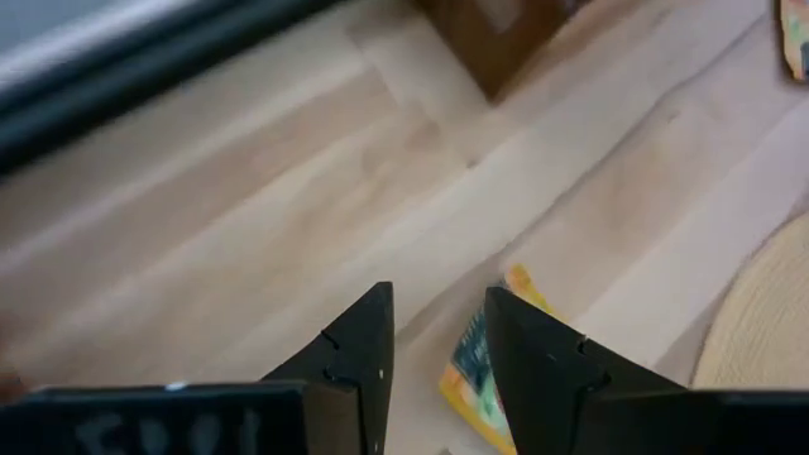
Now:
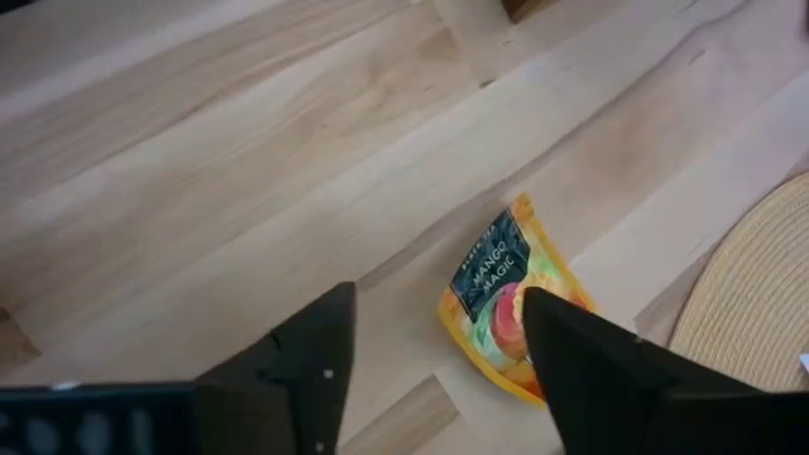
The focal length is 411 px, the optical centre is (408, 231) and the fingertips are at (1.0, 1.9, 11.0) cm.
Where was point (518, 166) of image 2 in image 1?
[511, 237]
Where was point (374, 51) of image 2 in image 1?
[365, 150]
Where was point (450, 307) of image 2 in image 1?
[453, 383]
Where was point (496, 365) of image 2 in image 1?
[503, 436]
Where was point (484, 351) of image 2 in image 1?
[493, 424]
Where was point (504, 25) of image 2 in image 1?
[484, 111]
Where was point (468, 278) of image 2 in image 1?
[468, 353]
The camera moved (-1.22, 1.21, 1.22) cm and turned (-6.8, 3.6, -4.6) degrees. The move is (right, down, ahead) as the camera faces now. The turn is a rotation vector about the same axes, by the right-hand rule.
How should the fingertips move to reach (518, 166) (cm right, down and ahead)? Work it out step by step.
In image 1: (511, 237)
Lens distortion: small
With the camera's turn undone = (511, 237) rotated by (6.8, -3.6, 4.6) degrees = (485, 196)
Disparity in x = 485 - 518 = -33 px
Pixels from centre = 485 - 408 = 77 px
Depth = (focal length * move right - pixels from centre * move ahead) / disparity = (411 * (-1.22) - 77 * 1.22) / (-33) = (-501.42 - 93.94) / (-33) = -595.36 / (-33) = 18.0 cm
Right of the camera = (x - centre x) * depth / focal length = (518 - 408) * 18.0 / 411 = 4.8 cm
Down from the camera = (y - centre y) * depth / focal length = (166 - 231) * 18.0 / 411 = -2.8 cm
Offset = (right, down, depth) - fingertips = (4.8, -2.8, 18.0) - (1.0, 1.9, 11.0) = (3.8, -4.7, 7.0) cm
Is that point where the fingertips would close? no
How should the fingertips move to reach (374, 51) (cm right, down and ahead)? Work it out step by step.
In image 1: (365, 150)
Lens distortion: small
With the camera's turn undone = (365, 150) rotated by (6.8, -3.6, 4.6) degrees = (346, 93)
Disparity in y = 93 - 51 = 42 px
Pixels from centre = 93 - 231 = -138 px
Depth = (focal length * move down - pixels from centre * move ahead) / disparity = (411 * 1.21 - (-138) * 1.22) / 42 = (497.31 - (-168.36)) / 42 = 665.67 / 42 = 15.8 cm
Right of the camera = (x - centre x) * depth / focal length = (374 - 408) * 15.8 / 411 = -1.3 cm
Down from the camera = (y - centre y) * depth / focal length = (51 - 231) * 15.8 / 411 = -6.9 cm
Offset = (right, down, depth) - fingertips = (-1.3, -6.9, 15.8) - (1.0, 1.9, 11.0) = (-2.3, -8.8, 4.8) cm
Is that point where the fingertips would close? no
